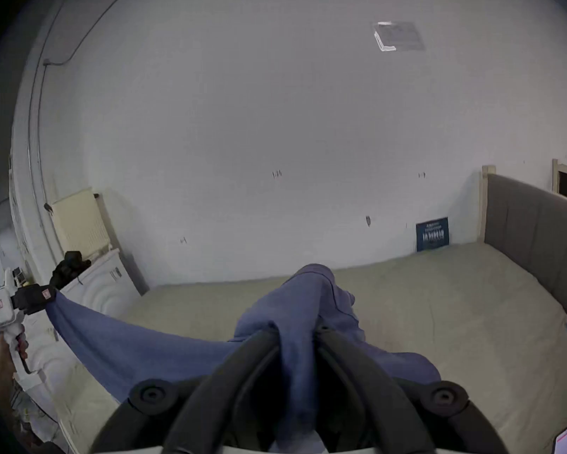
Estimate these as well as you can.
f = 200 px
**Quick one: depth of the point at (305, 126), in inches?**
28.8 inches.

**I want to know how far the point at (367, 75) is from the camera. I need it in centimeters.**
59.9 centimeters.

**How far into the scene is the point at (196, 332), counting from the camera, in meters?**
0.685 meters.

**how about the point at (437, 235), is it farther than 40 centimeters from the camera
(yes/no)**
Yes.

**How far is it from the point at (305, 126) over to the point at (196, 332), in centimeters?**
92.6 centimeters.

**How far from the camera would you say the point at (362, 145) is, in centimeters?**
71.1 centimeters.

